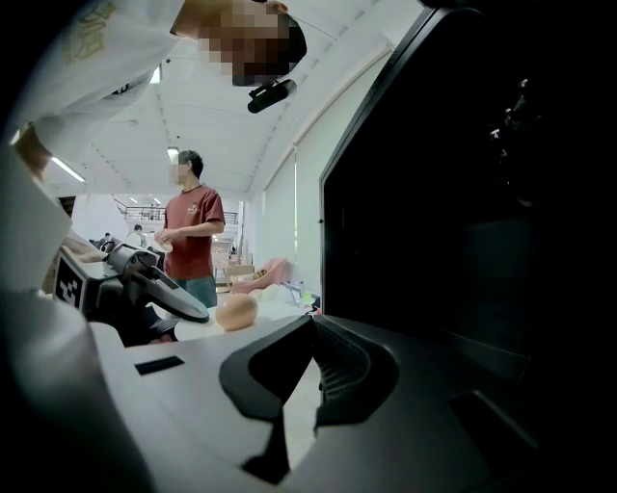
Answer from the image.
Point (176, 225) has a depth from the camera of 72.9 cm.
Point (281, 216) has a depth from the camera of 236.6 cm.
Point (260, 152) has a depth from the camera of 261.5 cm.
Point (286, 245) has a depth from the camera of 213.7 cm.
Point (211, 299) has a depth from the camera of 81.3 cm.
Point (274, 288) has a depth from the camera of 152.0 cm.
